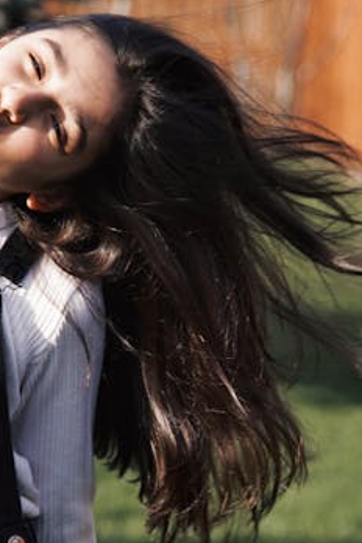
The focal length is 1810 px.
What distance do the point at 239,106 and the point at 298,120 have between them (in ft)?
1.29

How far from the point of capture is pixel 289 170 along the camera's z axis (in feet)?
8.78

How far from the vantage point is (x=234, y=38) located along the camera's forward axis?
1519 cm

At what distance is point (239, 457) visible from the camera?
8.46 ft

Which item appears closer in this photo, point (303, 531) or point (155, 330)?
point (155, 330)

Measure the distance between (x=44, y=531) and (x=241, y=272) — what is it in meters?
0.48

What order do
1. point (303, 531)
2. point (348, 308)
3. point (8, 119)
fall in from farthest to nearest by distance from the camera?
point (348, 308), point (303, 531), point (8, 119)

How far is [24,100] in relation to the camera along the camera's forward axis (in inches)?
89.1

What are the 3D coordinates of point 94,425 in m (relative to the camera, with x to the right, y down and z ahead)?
(-0.12, 0.22, 2.56)

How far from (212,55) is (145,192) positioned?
429 millimetres

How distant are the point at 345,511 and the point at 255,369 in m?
4.63

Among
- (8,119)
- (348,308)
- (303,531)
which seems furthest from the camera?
(348,308)

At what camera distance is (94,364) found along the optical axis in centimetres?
239

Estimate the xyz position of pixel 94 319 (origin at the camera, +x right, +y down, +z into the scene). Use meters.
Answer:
(-0.11, 0.06, 2.40)

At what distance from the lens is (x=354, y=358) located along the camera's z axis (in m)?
2.77

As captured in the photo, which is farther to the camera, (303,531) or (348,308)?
(348,308)

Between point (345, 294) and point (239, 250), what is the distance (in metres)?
9.36

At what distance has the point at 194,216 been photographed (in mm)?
2494

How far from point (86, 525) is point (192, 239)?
0.43 meters

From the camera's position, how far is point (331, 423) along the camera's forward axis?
860cm

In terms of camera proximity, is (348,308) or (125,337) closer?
(125,337)

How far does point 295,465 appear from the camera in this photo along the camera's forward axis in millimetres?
2623

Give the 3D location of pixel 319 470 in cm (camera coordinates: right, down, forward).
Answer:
(59, 85, 768)
